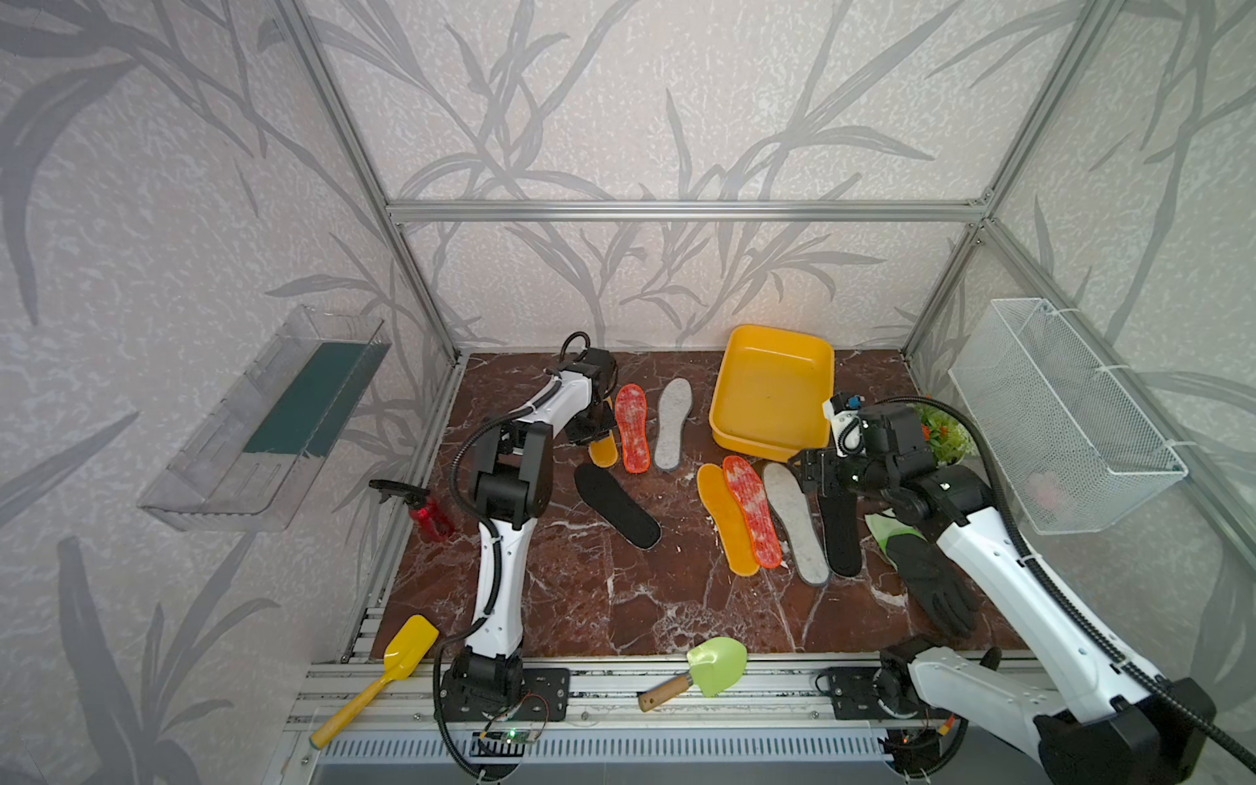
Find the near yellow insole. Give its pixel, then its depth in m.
(712, 486), 0.984 m
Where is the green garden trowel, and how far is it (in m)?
(714, 665), 0.776 m
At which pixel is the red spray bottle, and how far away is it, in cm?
(433, 528), 90.4 cm
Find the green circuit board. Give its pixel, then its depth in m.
(507, 735), 0.718 m
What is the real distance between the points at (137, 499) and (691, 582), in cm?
74.7
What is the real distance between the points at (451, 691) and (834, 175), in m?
1.12
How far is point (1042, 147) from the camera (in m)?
0.85
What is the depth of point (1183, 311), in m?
0.62
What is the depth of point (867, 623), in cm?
82.1
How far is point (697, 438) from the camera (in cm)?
106.1
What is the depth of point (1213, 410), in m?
0.59
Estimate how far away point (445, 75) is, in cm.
79.6
